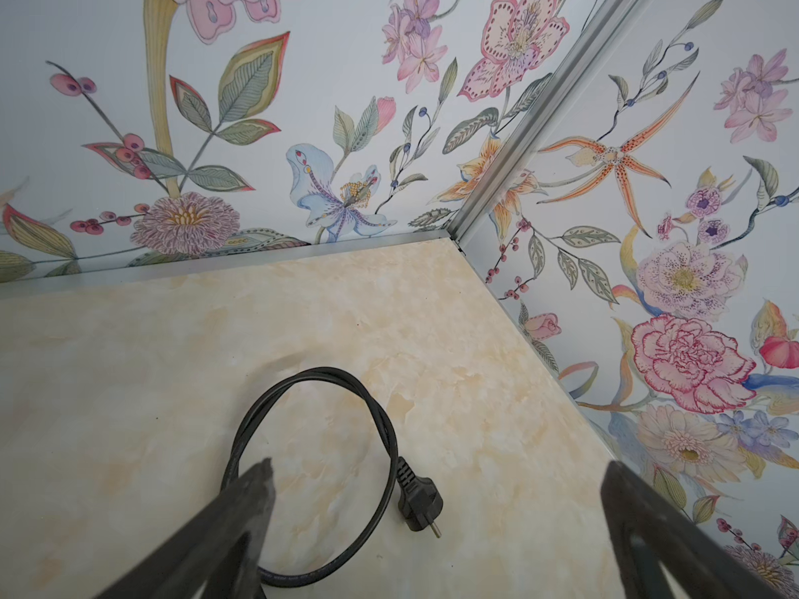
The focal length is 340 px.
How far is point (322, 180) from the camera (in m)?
0.400
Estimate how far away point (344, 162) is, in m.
0.399
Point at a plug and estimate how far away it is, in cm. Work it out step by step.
Pixel: (419, 502)
Endpoints: (399, 498), (440, 496)
Size in pixels = √((440 - 399)² + (498 - 496)²) = 41 px
True size ≈ 3.6 cm
Distance from the camera = focal length · true size / size in pixels = 340 · 3.6 / 41 = 29.9 cm
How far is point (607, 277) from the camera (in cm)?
55.5
